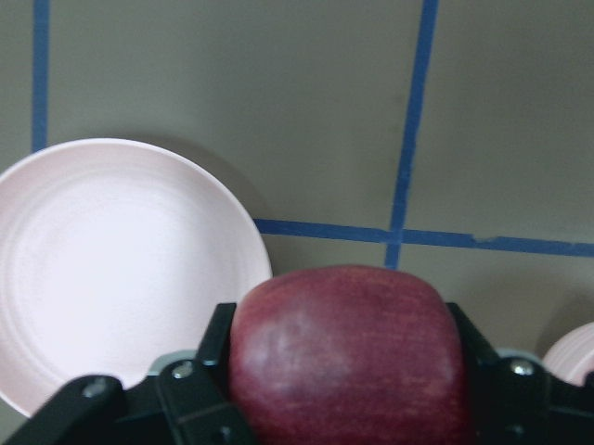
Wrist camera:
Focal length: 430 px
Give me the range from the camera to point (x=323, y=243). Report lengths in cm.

It's roughly 29.9 centimeters from the lens.

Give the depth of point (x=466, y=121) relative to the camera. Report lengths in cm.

It's about 28.8 centimeters away.

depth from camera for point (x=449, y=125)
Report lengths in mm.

That's 288 millimeters.

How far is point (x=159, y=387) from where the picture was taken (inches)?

4.0 inches or so.

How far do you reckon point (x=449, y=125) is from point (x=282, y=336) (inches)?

Around 8.6 inches.

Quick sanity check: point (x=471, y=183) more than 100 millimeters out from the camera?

Yep

